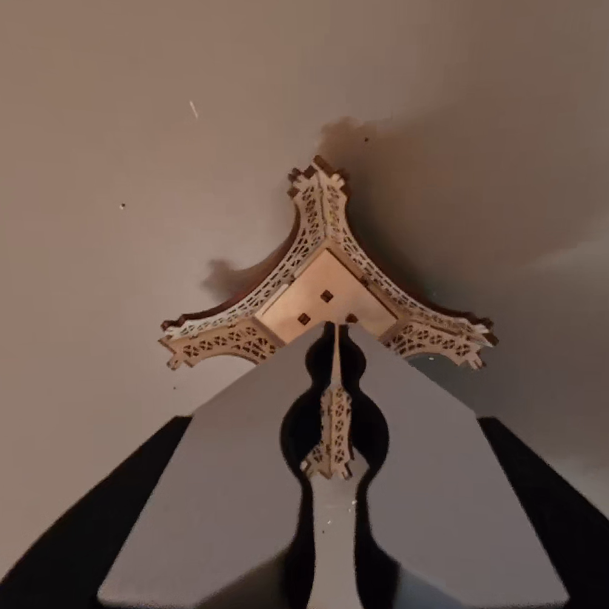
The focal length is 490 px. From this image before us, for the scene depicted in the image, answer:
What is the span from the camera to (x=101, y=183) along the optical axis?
0.16m

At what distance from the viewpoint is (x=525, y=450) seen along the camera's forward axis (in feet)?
0.27

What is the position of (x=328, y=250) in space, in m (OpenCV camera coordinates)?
(0.008, -0.014, 0.142)

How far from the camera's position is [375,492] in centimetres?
7.5

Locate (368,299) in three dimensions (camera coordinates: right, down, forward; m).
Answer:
(0.020, 0.000, 0.147)

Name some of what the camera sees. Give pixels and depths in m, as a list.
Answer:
- thin lattice strip (337, 426): 0.154 m

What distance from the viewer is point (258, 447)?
0.09 meters

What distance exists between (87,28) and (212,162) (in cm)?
4.5

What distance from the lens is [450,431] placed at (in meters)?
0.09

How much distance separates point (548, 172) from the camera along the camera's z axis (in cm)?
14.8

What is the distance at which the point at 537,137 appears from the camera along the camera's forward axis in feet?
0.48

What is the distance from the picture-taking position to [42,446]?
0.660ft
